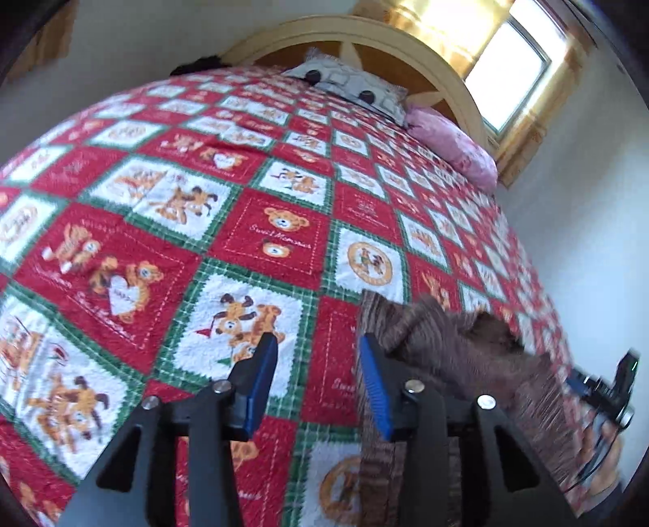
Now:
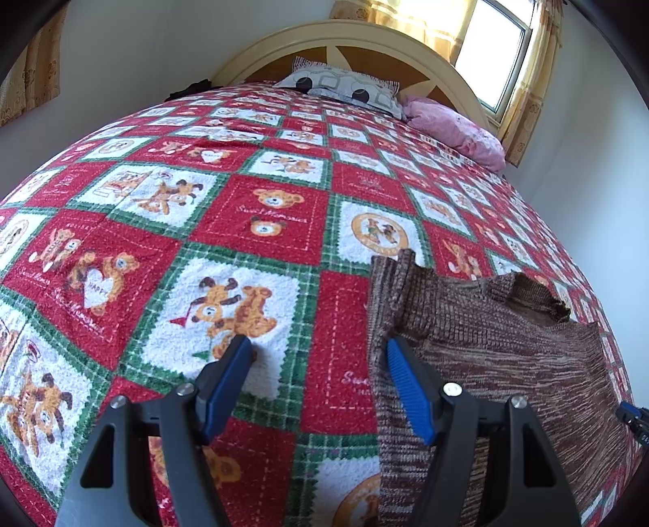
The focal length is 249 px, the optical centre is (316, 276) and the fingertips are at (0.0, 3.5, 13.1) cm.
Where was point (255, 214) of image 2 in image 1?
[266, 235]
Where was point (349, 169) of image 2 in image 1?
[348, 191]
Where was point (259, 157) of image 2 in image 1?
[268, 169]
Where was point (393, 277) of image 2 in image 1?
[379, 309]
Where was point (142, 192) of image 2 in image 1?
[158, 195]
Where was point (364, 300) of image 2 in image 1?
[351, 324]
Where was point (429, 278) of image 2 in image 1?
[405, 312]
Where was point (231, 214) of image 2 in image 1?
[244, 233]
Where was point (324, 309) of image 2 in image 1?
[321, 329]
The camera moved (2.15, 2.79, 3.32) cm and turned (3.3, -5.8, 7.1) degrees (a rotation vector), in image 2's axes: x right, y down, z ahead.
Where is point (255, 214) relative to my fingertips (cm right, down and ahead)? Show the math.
Match in image 1: (266, 235)
Lens distortion: small
Without the rotation = (266, 235) rotated by (-3.3, 5.8, -7.1) degrees = (288, 255)
Parallax in y = 255 − 214 = 41 px
Pixels from centre = 255 − 276 = -21 px
Depth = (focal length × move down − pixels from centre × move ahead) ÷ parallax = (249 × 2.79 − (-21) × 3.32) ÷ 41 = (694.71 − (-69.72)) ÷ 41 = 764.43 ÷ 41 = 18.6 cm
Right of the camera ≈ -4.8 cm
Down from the camera ≈ -4.9 cm
From the fingertips = (right, down, depth) − fingertips = (-4.8, -4.9, 18.6) − (0.0, 3.5, 13.1) = (-4.8, -8.4, 5.5) cm
Would closing now pinch that exact spot? no
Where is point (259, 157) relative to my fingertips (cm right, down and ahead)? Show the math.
Match in image 1: (268, 169)
Lens distortion: too large to triangulate
Depth ≈ 25.3 cm
Right of the camera ≈ -6.5 cm
Down from the camera ≈ -13.4 cm
From the fingertips = (right, down, depth) − fingertips = (-6.5, -13.4, 25.3) − (0.0, 3.5, 13.1) = (-6.5, -16.9, 12.2) cm
Would closing now pinch that exact spot? no
